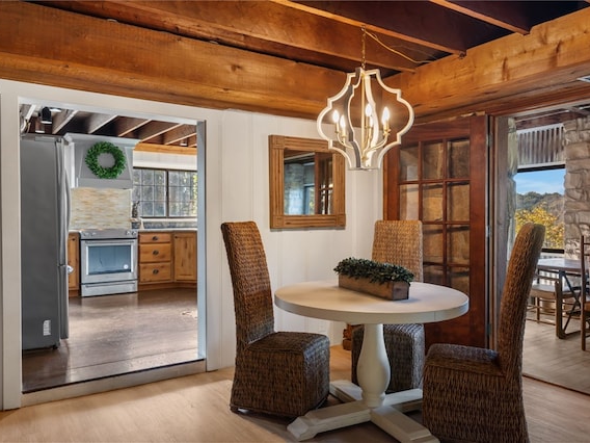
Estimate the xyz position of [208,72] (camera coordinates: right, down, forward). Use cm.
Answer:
(-57, -98, 303)

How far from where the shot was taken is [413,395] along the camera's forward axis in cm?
275

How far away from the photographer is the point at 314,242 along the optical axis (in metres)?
4.05

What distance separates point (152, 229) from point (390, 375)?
18.3 feet

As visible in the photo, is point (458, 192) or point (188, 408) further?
point (458, 192)

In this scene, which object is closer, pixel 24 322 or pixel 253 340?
pixel 253 340

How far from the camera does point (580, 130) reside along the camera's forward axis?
198 inches

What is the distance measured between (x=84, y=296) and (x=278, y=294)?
4.68 meters

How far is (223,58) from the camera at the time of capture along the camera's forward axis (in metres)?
3.10

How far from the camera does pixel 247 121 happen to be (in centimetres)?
369

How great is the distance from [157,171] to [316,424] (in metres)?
6.37

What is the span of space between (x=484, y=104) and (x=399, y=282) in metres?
1.83

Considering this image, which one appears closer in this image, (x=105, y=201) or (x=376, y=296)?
(x=376, y=296)

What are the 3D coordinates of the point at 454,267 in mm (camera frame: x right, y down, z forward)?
(1287, 373, 3686)

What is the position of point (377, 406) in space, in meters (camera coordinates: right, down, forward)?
(0.47, 1.04, 2.59)

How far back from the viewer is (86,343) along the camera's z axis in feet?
13.0

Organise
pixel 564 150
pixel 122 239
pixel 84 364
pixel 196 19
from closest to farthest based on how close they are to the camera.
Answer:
pixel 196 19
pixel 84 364
pixel 564 150
pixel 122 239

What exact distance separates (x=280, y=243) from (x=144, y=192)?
4.70m

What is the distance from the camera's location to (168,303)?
5.86 metres

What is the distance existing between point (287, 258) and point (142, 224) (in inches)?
179

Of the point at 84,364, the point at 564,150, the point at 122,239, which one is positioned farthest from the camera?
the point at 122,239

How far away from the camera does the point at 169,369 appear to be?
3321 millimetres

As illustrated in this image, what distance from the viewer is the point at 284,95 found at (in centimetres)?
334
